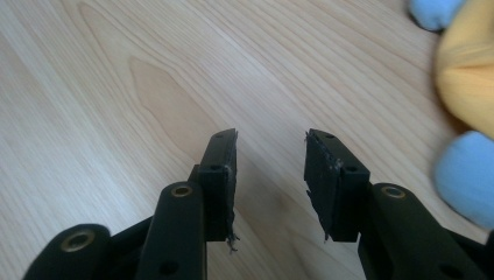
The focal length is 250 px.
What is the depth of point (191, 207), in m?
0.064
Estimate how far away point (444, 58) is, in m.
0.142
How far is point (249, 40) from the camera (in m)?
0.156
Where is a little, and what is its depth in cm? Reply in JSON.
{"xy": [472, 86], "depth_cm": 12.7}
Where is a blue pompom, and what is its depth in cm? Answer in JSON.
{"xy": [465, 177], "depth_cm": 11.3}
